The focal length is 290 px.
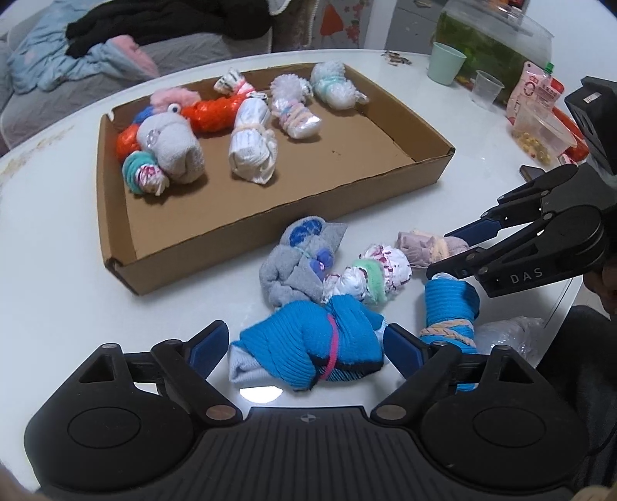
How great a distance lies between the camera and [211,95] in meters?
0.29

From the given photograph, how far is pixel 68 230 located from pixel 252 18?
0.95 meters

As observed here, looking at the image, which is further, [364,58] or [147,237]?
[364,58]

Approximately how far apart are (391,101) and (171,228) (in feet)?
0.88

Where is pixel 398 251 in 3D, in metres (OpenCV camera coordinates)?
(0.062, -0.006, 0.198)

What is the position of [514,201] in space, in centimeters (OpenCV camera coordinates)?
(15.6, -4.5, 17.7)

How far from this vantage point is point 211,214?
0.23 metres

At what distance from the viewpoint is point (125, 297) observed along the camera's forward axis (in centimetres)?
18.7

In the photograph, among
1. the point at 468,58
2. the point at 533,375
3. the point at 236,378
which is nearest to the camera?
the point at 533,375

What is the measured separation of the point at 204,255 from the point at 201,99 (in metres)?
0.22

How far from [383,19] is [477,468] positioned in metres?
1.67

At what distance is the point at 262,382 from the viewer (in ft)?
0.52

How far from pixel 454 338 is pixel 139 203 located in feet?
0.89

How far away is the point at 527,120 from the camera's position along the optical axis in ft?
1.22

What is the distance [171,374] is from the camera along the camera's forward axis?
0.243 feet

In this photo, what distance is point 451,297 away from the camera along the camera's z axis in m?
0.17

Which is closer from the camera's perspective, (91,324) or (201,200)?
(91,324)

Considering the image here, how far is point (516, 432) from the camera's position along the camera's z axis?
0.145 feet

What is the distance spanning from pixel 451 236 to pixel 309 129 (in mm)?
173

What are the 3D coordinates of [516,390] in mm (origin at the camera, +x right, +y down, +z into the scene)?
(57, 36, 59)

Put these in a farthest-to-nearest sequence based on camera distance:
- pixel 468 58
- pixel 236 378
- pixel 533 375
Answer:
1. pixel 468 58
2. pixel 236 378
3. pixel 533 375

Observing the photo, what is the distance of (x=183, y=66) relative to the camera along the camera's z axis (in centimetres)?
77.2

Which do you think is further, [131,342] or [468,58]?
[468,58]
